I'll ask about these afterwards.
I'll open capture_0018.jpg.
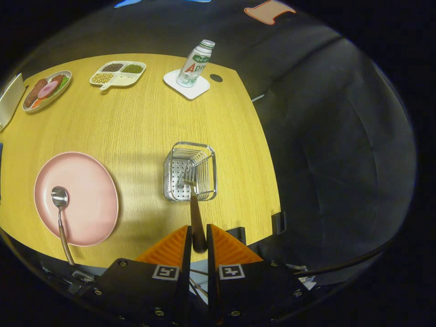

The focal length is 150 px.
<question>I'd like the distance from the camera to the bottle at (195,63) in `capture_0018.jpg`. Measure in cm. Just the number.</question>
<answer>31.0</answer>
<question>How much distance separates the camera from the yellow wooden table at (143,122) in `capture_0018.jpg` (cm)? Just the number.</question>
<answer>31.2</answer>
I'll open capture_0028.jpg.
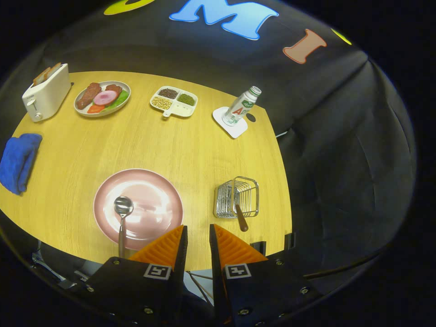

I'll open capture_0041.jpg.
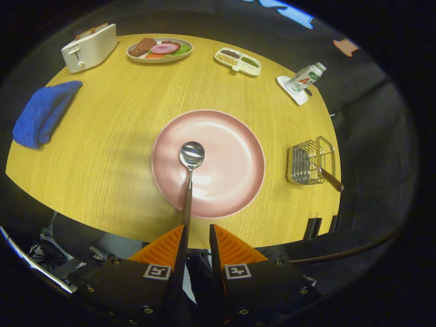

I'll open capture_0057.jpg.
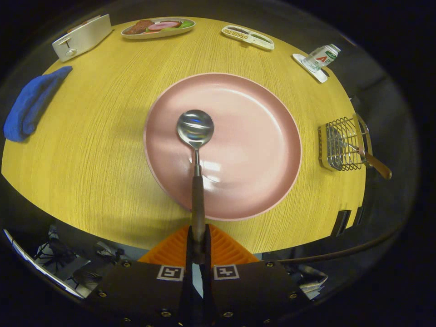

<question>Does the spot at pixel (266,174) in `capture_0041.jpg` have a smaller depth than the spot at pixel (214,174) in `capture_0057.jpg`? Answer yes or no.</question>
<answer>No.</answer>
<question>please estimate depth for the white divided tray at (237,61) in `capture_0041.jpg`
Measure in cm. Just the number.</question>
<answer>37.5</answer>
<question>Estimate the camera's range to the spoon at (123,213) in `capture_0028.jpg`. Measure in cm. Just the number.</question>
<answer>25.0</answer>
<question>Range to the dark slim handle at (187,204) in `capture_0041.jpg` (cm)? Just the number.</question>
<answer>20.4</answer>
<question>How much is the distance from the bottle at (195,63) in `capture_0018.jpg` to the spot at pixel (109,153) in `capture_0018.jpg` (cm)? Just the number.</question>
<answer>35.1</answer>
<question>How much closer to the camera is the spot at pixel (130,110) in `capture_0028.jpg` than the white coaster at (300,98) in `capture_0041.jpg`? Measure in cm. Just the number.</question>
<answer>6.7</answer>
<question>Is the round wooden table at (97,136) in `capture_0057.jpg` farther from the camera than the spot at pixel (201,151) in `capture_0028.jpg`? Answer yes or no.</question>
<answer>No.</answer>
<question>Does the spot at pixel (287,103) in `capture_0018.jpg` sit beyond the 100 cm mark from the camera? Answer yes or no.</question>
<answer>No.</answer>
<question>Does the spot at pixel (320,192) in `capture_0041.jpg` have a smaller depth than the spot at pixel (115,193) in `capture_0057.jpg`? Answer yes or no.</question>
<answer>No.</answer>
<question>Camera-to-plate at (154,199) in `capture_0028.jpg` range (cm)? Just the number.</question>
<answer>30.7</answer>
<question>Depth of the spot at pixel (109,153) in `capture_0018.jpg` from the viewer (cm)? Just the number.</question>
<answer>24.8</answer>
